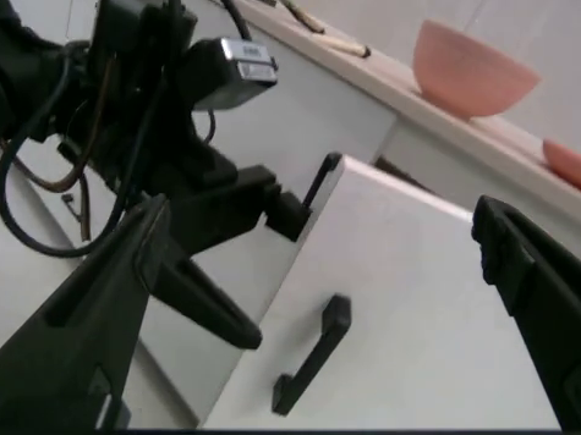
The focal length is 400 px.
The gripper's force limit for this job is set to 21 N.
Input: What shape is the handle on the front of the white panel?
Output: It is a straight, narrow bar with a raised mount at each end.
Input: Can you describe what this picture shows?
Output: A black robot arm reaches to the edge of a white cabinet or drawer front with a dark handle, with pinkish bowls on the counter above.
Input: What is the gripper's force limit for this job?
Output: 21 N
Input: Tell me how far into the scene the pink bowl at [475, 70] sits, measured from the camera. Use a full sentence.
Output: The camera's distance to the pink bowl at [475, 70] comes out to 39.0 cm.
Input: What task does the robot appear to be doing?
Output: It seems to be opening or closing a white drawer or cabinet door.
